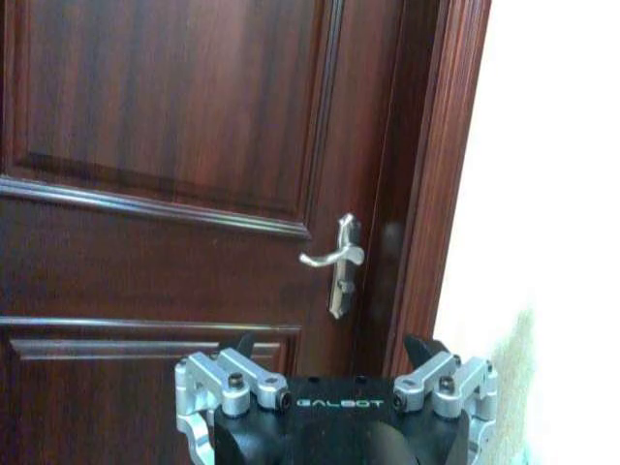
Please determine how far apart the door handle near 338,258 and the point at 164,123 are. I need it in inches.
I get 11.3 inches.

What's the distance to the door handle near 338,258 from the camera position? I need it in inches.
Approximately 19.4 inches.

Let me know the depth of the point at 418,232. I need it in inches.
Looks like 18.3 inches.

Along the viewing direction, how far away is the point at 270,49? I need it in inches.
I'd say 18.0 inches.

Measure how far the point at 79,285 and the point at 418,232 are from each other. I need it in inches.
About 18.5 inches, straight-line.

